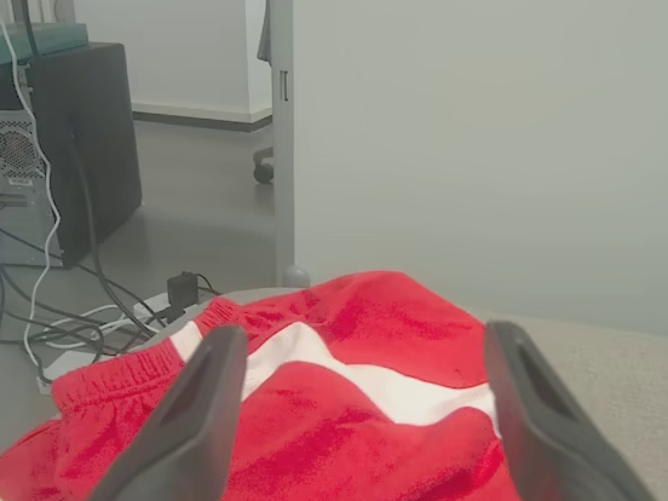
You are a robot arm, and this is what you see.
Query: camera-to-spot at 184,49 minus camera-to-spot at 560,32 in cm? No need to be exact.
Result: ~222 cm.
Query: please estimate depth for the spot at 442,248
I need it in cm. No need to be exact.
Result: ~75 cm.
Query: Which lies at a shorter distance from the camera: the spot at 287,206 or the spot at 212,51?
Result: The spot at 287,206.
